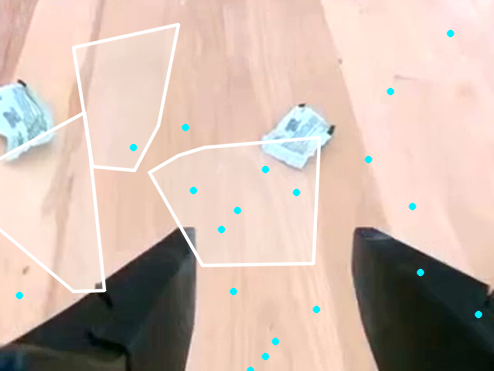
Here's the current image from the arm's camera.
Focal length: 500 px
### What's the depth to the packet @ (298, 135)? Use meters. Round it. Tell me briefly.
About 0.32m from the camera.

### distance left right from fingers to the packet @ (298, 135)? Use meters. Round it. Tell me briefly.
0.04m to the right, more or less.

